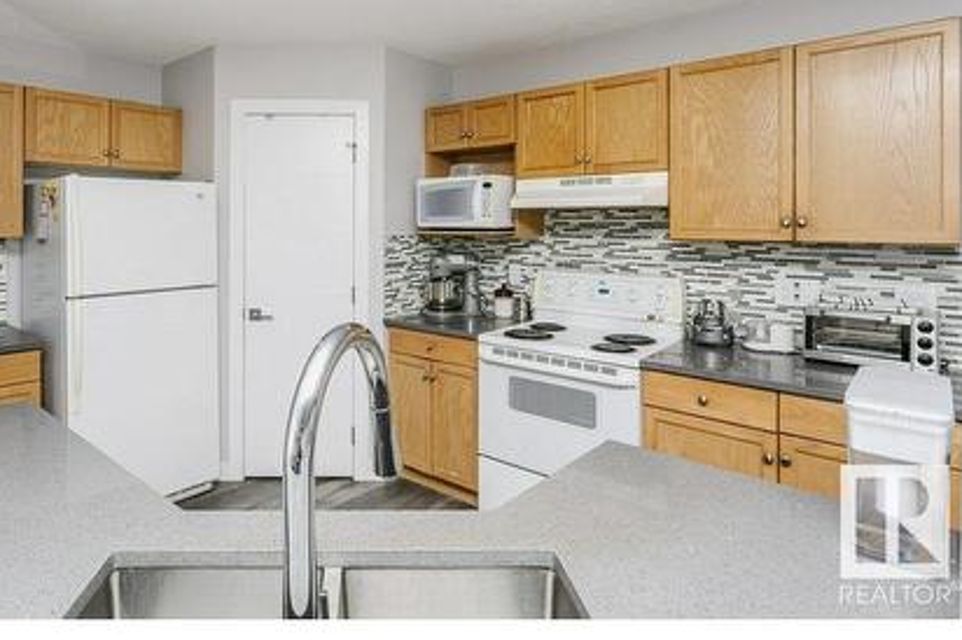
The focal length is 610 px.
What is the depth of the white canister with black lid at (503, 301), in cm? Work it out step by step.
Edge pixels: (503, 283), (503, 319)
Physical size ≈ 19.7 cm
Size in pixels = 319 - 283 = 36 px
Distance from the camera = focal length × physical size / size in pixels = 610 × 19.7 / 36 = 333.8 cm
